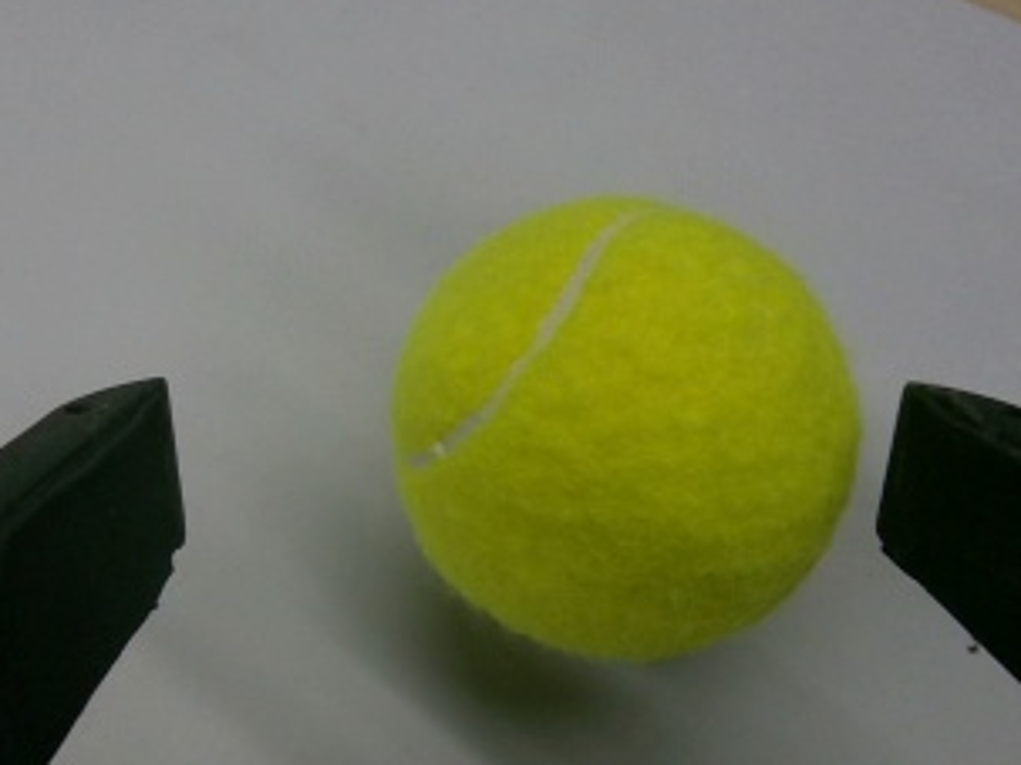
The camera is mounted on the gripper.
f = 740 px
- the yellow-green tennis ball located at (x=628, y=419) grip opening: 6 centimeters.
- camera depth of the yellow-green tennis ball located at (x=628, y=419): 8 centimeters.
